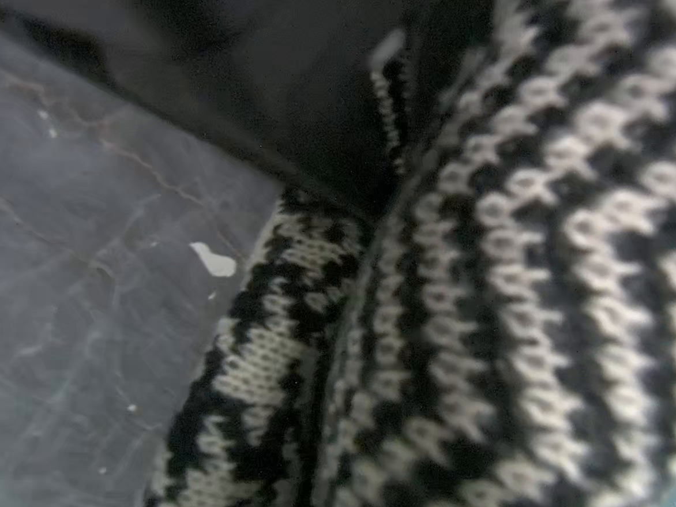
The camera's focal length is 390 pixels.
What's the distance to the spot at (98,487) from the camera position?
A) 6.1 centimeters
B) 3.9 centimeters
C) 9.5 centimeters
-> C)
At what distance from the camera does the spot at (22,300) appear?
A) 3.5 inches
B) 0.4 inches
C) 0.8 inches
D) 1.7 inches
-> A)
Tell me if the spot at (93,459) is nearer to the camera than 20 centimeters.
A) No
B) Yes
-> B)
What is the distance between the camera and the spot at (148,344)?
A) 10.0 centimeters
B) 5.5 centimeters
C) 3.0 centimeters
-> A)
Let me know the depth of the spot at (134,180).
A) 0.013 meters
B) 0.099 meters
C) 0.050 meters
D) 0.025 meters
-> B)
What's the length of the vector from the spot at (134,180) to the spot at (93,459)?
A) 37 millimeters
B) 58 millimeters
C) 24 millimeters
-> B)
